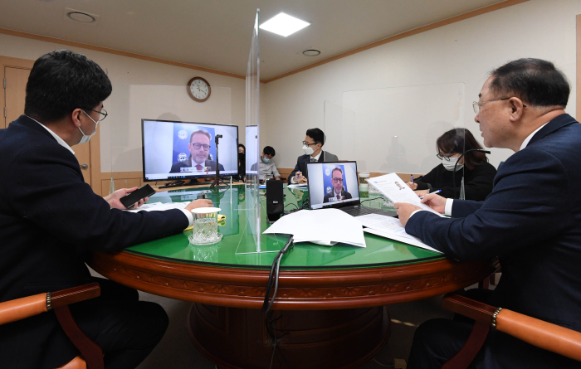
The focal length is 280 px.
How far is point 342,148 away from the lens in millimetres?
3666

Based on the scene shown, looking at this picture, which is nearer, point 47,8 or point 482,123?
point 482,123

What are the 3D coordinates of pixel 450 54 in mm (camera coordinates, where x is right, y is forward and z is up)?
(1919, 3363, 1565)

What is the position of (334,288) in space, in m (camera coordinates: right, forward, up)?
(0.11, 0.70, -0.26)

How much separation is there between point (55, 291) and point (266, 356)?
2.71ft

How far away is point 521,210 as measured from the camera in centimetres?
69

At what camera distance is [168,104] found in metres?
2.52

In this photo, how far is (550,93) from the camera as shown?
0.83 m

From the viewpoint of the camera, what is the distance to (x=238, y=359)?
4.10 feet

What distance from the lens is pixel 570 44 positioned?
2570mm

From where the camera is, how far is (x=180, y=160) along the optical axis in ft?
7.35

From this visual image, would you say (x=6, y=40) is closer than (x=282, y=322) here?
No

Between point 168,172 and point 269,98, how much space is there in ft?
14.7

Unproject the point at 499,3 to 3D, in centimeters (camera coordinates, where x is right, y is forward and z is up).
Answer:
(221, 297, 192)

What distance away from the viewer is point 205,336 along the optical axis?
55.3 inches

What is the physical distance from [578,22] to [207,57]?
15.4ft

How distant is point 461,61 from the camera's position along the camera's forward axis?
3.27m

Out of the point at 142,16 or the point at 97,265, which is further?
the point at 142,16

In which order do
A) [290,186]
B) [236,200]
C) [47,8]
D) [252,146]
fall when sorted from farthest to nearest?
[47,8]
[290,186]
[236,200]
[252,146]

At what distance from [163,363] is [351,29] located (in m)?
4.04

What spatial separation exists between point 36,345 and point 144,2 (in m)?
3.46

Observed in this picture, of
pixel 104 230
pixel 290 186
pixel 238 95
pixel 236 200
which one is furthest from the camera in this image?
pixel 238 95

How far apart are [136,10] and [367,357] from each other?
4022 mm
